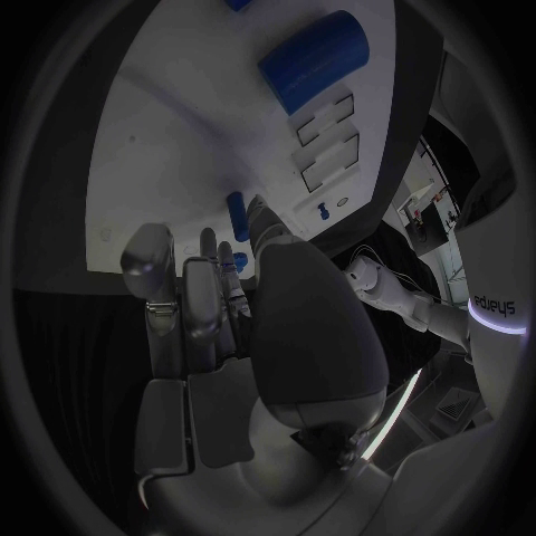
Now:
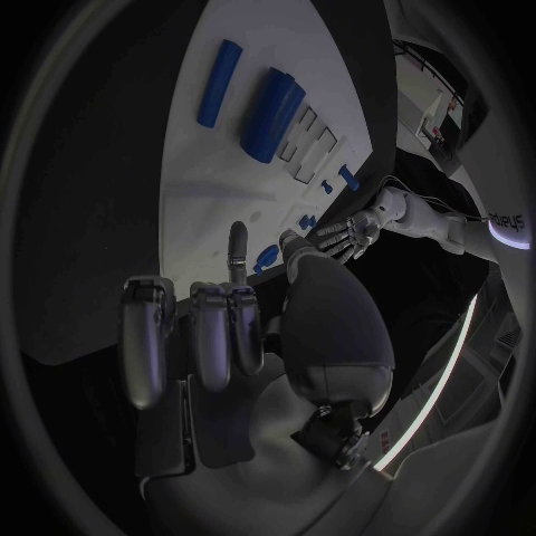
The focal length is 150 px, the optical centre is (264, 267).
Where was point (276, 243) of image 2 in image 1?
[246, 253]
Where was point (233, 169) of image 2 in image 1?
[233, 107]
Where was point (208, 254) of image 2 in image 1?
[157, 221]
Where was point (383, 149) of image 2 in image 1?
[378, 204]
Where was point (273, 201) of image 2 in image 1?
[264, 191]
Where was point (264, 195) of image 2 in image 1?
[255, 177]
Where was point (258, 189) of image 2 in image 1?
[252, 163]
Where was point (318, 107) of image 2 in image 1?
[354, 109]
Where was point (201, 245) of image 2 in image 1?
[150, 200]
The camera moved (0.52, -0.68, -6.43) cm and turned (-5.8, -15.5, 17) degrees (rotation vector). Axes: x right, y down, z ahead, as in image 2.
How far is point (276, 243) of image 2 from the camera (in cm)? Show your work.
Match in image 1: (246, 253)
Lens distortion: small
With the camera's turn undone = (246, 253) rotated by (5.8, 15.5, -17) degrees = (281, 238)
Disparity in x = 281 − 276 = 5 px, too small to triangulate
Depth ≈ 35.7 cm
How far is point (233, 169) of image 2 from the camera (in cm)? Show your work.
Match in image 1: (233, 107)
Lens distortion: too large to triangulate
Depth ≈ 14.0 cm
